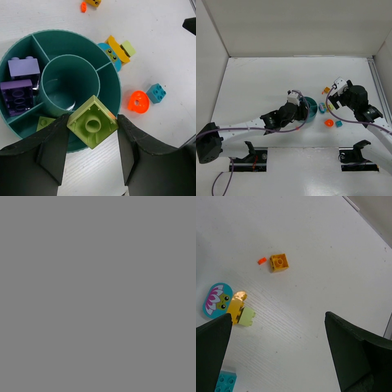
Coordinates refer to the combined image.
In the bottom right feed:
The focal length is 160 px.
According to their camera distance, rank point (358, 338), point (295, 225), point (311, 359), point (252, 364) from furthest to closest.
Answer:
1. point (295, 225)
2. point (311, 359)
3. point (252, 364)
4. point (358, 338)

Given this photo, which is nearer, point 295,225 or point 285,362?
point 285,362

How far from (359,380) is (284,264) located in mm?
283

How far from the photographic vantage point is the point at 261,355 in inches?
12.10

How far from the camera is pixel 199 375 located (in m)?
0.089

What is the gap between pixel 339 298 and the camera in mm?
411

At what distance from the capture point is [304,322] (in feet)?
1.175

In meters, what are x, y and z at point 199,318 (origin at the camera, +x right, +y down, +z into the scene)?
(-0.167, 0.044, 0.273)

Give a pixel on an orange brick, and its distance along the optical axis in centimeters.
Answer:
(262,261), 33.1 centimeters

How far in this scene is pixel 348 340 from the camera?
0.319 feet

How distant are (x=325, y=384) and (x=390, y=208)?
1.663 ft

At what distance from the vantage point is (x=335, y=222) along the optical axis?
451 mm

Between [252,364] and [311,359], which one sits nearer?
[252,364]

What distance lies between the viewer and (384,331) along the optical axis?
46.2 cm

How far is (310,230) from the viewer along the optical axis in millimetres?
409

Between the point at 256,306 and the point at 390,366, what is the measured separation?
28.2cm

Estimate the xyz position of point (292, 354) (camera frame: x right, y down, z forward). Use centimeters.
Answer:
(-0.3, 12.5, 33.5)

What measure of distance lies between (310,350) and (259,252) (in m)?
0.240
